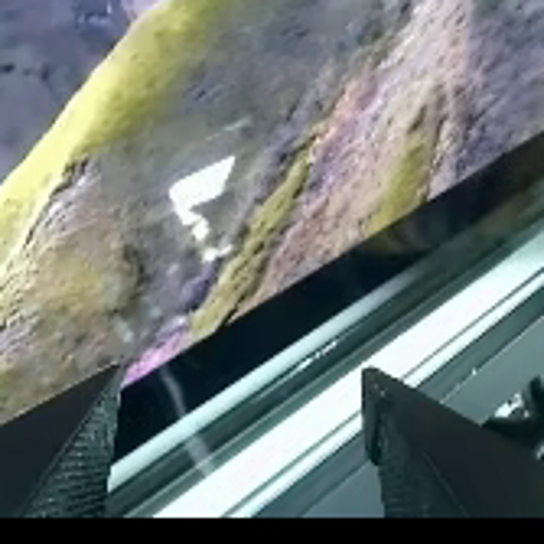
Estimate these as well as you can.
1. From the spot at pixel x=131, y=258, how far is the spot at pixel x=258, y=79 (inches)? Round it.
approximately 6 in
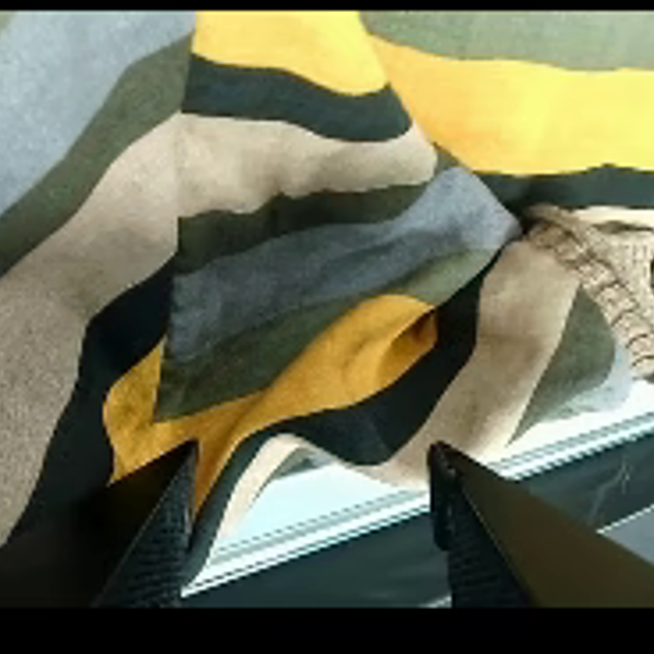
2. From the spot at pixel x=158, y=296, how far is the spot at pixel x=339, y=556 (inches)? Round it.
approximately 6 in
